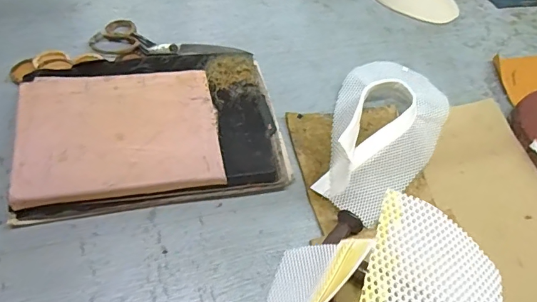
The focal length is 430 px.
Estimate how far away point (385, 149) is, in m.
0.510
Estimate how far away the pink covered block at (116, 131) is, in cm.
49.6
